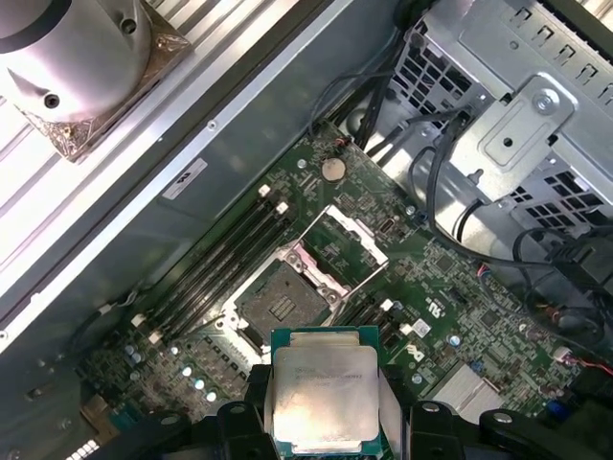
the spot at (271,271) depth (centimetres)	32.0
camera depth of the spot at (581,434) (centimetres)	26.7
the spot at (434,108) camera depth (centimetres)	31.3
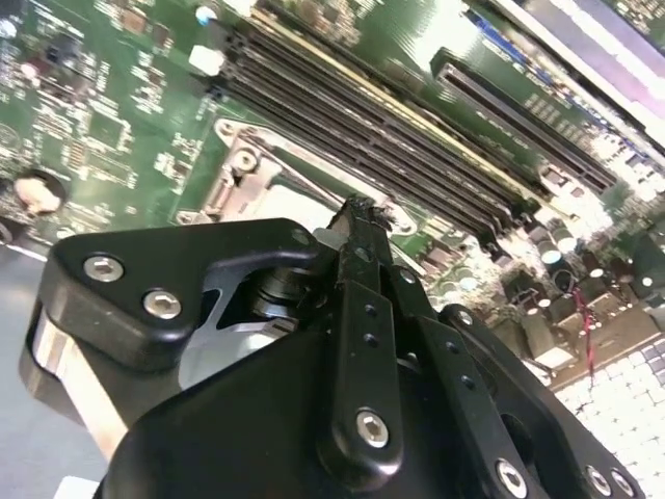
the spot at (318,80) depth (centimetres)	15.5
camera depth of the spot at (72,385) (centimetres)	7.0
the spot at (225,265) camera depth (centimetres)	8.8
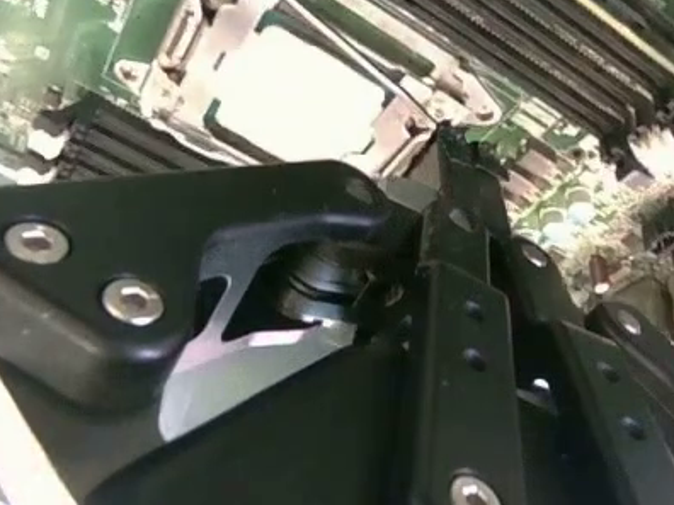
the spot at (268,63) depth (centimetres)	18.9
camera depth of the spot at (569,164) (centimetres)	20.3
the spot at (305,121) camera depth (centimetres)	20.2
